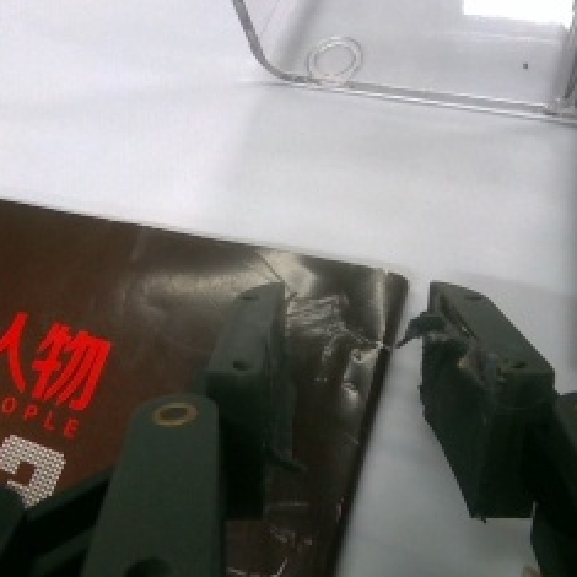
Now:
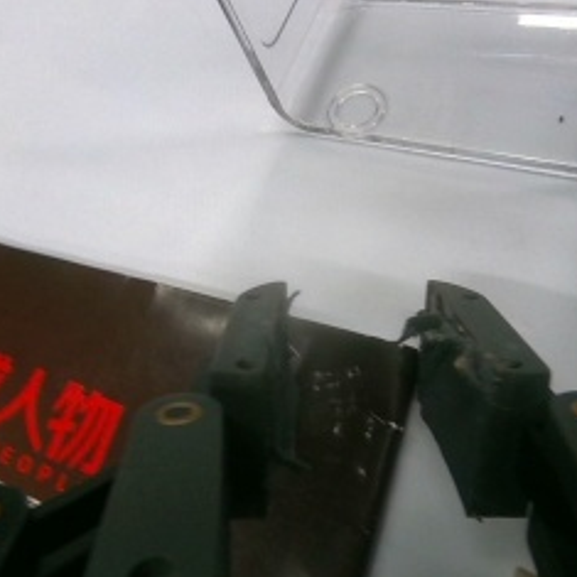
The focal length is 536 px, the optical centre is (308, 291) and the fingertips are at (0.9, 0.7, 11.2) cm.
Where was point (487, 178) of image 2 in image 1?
[459, 120]
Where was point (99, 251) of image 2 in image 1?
[77, 197]
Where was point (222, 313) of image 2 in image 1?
[209, 254]
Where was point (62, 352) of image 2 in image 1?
[44, 295]
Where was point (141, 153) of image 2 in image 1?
[118, 104]
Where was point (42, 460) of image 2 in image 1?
[28, 400]
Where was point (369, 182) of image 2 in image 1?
[349, 128]
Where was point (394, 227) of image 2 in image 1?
[375, 167]
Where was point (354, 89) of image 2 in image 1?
[332, 40]
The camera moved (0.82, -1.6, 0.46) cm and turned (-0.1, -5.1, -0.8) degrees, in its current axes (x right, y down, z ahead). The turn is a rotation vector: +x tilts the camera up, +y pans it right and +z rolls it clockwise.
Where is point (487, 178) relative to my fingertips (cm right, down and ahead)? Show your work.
In image 1: (459, 120)
Lens distortion: small
With the camera's turn undone = (459, 120) rotated by (0.1, 5.1, 0.8) degrees = (515, 116)
Disparity in y = 116 - 178 = -62 px
Pixels from centre = 116 - 291 = -175 px
Depth = (focal length * move down - pixels from centre * move ahead) / disparity = (536 * (-1.6) - (-175) * 0.46) / (-62) = (-857.6 - (-80.5)) / (-62) = -777.1 / (-62) = 12.5 cm
Right of the camera = (x - centre x) * depth / focal length = (487 - 308) * 12.5 / 536 = 4.2 cm
Down from the camera = (y - centre y) * depth / focal length = (178 - 291) * 12.5 / 536 = -2.6 cm
From the fingertips = (right, down, depth) - fingertips = (4.2, -2.6, 12.5) - (0.9, 0.7, 11.2) = (3.3, -3.3, 1.3) cm
Between the fingers? no
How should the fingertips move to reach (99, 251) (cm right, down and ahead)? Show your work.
In image 1: (77, 197)
Lens distortion: small
With the camera's turn undone = (77, 197) rotated by (0.1, 5.1, 0.8) degrees = (133, 196)
Disparity in y = 196 - 251 = -55 px
Pixels from centre = 196 - 291 = -95 px
Depth = (focal length * move down - pixels from centre * move ahead) / disparity = (536 * (-1.6) - (-95) * 0.46) / (-55) = (-857.6 - (-43.7)) / (-55) = -813.9 / (-55) = 14.8 cm
Right of the camera = (x - centre x) * depth / focal length = (99 - 308) * 14.8 / 536 = -5.8 cm
Down from the camera = (y - centre y) * depth / focal length = (251 - 291) * 14.8 / 536 = -1.1 cm
From the fingertips = (right, down, depth) - fingertips = (-5.8, -1.1, 14.8) - (0.9, 0.7, 11.2) = (-6.7, -1.8, 3.6) cm
Between the fingers? no
